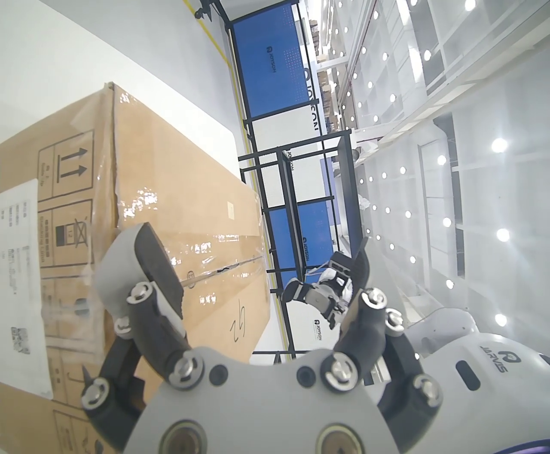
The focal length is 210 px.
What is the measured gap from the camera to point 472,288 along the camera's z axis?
132.75 inches

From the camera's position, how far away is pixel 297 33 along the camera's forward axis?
2.737 m

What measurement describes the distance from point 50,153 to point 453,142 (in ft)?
17.064

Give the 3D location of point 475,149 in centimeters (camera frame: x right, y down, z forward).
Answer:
(358.0, -135.8, 319.3)

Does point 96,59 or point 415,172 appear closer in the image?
point 96,59

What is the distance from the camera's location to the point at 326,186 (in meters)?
3.053

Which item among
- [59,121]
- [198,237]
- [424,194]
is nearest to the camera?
[59,121]

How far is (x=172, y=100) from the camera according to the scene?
1.408ft

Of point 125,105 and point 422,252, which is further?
point 422,252

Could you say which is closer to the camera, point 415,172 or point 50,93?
point 50,93

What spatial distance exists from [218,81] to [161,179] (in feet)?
9.531

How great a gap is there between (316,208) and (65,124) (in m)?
3.121

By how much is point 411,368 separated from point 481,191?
481.8 cm

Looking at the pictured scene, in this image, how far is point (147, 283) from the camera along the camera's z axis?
7.7cm

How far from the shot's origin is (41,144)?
103mm

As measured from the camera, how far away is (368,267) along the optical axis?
0.316 ft

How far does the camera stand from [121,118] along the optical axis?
10.4cm

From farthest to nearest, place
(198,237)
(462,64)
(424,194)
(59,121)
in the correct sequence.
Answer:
(424,194)
(462,64)
(198,237)
(59,121)

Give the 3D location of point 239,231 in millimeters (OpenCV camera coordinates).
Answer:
(-31, 1, 268)

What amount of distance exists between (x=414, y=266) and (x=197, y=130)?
17.617 feet

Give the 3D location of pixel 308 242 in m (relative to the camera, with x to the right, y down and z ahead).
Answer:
(0.699, 0.179, 3.176)

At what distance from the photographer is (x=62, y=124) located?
0.328ft

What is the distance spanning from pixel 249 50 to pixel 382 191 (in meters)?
4.171
